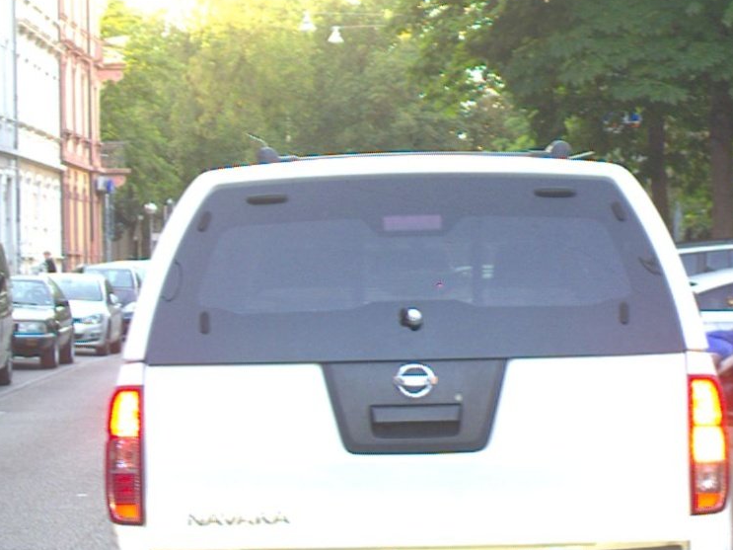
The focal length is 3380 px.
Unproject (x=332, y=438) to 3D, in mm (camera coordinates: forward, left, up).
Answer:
(9062, 89, -436)

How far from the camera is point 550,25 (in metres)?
36.6

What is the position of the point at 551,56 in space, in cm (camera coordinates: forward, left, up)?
(3850, -211, 246)

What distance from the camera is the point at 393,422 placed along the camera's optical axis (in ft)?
29.7

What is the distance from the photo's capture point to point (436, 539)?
9.04 meters

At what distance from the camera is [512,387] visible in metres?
9.05

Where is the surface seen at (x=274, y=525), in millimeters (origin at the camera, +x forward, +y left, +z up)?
(9034, 246, -666)

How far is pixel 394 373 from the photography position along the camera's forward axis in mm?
9109

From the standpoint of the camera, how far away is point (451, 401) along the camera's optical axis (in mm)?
9139

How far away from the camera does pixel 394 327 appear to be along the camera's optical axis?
29.9 feet

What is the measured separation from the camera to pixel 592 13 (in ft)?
118

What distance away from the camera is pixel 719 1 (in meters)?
34.5
